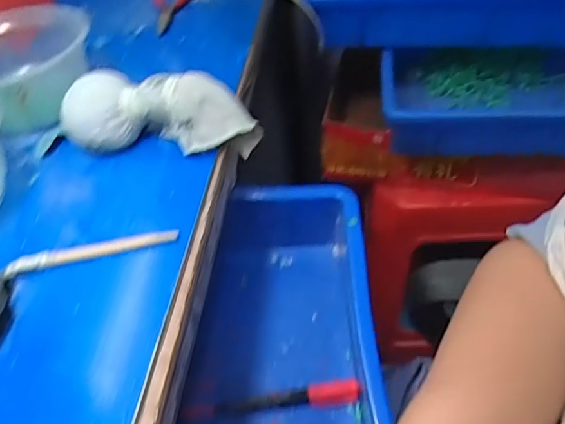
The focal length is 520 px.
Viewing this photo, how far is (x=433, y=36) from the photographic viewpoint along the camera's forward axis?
2.104 ft

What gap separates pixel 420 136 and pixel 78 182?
1.264 ft

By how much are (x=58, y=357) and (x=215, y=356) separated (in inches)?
6.21

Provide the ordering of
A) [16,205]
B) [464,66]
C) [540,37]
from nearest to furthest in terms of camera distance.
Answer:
[16,205]
[540,37]
[464,66]

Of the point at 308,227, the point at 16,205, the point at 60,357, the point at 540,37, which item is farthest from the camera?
the point at 540,37

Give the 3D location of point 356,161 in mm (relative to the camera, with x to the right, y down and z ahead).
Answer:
(105, -72, 732)

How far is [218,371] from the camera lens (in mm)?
419

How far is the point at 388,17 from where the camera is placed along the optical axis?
619 millimetres

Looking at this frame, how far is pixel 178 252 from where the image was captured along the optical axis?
0.33 m

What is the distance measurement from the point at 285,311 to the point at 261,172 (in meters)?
0.64

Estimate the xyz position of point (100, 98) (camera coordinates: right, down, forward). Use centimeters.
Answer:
(-13.8, -8.6, 39.1)

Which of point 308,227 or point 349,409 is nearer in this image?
point 349,409

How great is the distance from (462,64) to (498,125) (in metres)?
0.18

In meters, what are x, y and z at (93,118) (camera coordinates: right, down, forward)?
(-0.144, -0.071, 0.392)

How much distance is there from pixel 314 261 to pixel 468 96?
1.203 feet

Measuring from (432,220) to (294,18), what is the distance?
33.3 centimetres

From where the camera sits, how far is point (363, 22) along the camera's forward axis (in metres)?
0.63

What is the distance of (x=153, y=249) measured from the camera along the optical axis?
0.34 m

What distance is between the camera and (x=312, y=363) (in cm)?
43.1

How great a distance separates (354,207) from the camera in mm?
435

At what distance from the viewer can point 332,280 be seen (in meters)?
0.49

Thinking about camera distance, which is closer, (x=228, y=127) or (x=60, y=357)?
(x=60, y=357)

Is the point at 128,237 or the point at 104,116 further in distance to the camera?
the point at 104,116
